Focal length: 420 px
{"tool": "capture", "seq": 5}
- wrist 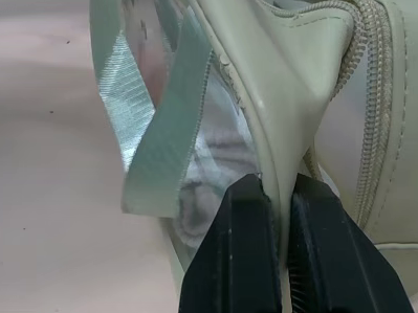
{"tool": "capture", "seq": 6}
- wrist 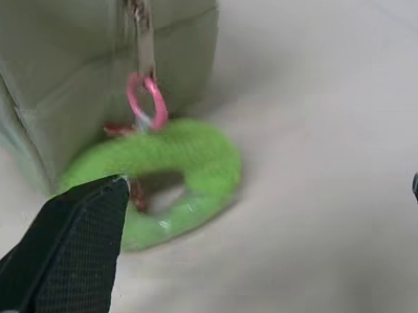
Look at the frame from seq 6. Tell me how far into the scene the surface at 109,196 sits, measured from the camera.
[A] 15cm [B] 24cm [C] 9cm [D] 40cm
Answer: [C] 9cm
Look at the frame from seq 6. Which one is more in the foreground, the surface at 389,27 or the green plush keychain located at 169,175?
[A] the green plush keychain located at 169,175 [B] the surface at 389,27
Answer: [A] the green plush keychain located at 169,175
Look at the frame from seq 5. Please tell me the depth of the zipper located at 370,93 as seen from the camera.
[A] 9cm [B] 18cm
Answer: [A] 9cm
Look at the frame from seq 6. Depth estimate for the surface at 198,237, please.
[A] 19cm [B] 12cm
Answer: [A] 19cm
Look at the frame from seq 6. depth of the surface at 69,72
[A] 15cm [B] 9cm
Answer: [A] 15cm
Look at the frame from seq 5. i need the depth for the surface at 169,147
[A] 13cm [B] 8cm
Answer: [A] 13cm
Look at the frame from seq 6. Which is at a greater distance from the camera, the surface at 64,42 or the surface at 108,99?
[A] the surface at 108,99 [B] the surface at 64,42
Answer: [A] the surface at 108,99
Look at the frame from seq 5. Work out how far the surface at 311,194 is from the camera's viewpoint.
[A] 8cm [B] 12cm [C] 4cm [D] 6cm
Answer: [A] 8cm
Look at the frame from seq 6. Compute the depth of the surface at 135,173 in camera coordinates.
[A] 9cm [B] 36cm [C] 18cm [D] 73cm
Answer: [C] 18cm
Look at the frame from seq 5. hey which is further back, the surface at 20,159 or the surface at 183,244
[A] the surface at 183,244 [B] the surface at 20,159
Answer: [B] the surface at 20,159
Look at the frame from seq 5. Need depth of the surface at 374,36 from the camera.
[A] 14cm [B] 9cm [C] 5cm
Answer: [B] 9cm
